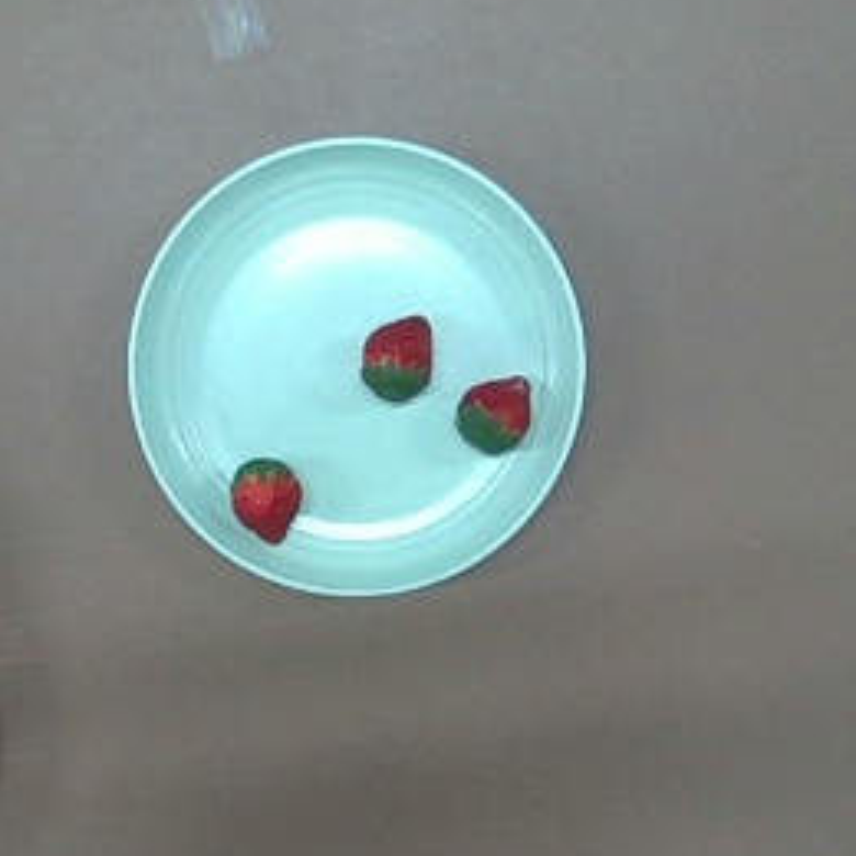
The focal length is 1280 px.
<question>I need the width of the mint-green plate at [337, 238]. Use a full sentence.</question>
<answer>In reality, the mint-green plate at [337, 238] is 0.198 meters wide.</answer>
